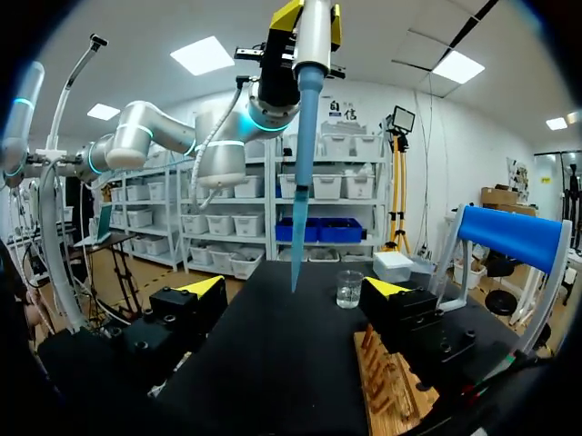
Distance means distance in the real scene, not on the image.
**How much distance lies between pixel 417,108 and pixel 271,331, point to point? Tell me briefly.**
Straight line: 307.8 cm.

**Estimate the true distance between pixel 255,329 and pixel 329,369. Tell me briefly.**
Best guess: 18.4 cm.

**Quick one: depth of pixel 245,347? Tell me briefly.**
I'd estimate 29.1 cm.

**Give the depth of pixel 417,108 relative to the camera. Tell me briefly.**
Around 207.0 cm.

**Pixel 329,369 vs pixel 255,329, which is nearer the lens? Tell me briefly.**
It looks like pixel 329,369 is nearer.

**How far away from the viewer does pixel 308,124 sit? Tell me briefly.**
It's 10.3 cm away.

